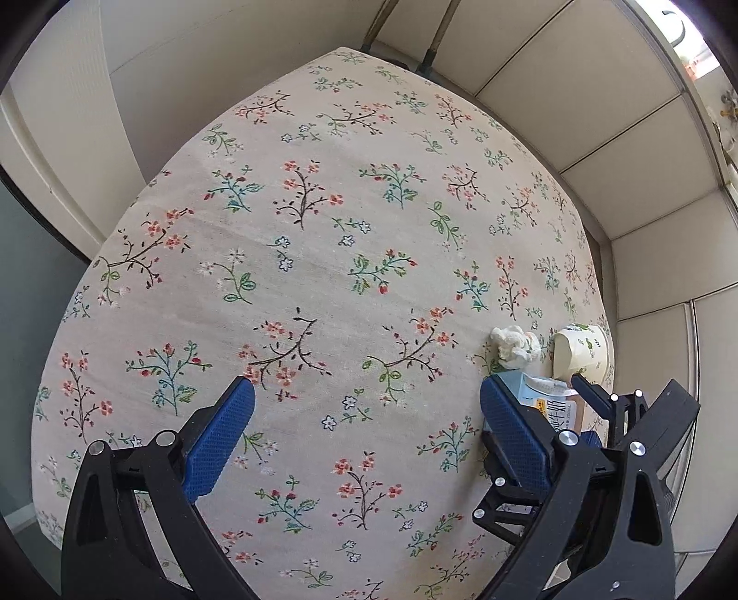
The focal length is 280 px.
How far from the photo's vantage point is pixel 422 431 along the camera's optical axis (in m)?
0.183

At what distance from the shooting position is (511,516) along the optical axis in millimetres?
131

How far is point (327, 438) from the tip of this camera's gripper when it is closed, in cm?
6.3

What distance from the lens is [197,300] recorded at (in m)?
0.150

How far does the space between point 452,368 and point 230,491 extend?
0.177 metres

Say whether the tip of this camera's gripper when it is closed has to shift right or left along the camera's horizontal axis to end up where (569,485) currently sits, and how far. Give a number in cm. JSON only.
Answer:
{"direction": "right", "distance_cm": 5.0}

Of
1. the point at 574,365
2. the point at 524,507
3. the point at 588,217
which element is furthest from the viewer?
the point at 588,217

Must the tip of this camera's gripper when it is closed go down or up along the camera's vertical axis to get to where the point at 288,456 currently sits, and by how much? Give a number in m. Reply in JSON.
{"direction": "down", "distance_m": 0.059}

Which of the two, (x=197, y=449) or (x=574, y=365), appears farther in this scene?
(x=574, y=365)

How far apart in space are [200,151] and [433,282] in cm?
20.9

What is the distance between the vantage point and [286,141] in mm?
196

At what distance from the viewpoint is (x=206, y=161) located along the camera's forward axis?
16.7cm

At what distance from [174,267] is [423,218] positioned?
0.621 feet

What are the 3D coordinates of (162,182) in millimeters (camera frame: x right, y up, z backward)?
(-150, 86, -152)

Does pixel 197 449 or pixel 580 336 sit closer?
pixel 197 449

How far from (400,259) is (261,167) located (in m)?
0.125

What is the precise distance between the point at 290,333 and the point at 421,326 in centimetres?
9.2

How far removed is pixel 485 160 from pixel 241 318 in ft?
0.942

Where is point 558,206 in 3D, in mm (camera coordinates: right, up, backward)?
(270, 135, -323)

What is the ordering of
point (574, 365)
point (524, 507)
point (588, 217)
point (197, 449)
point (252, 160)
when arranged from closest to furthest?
1. point (197, 449)
2. point (524, 507)
3. point (252, 160)
4. point (574, 365)
5. point (588, 217)

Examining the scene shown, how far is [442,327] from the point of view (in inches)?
8.22

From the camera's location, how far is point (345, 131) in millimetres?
219

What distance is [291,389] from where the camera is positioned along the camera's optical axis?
0.526ft

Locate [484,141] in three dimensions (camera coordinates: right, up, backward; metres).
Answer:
(0.136, 0.188, -0.278)

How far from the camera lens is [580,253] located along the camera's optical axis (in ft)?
1.090

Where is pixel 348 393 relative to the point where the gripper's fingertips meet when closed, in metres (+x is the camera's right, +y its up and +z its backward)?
(-0.013, -0.023, -0.041)
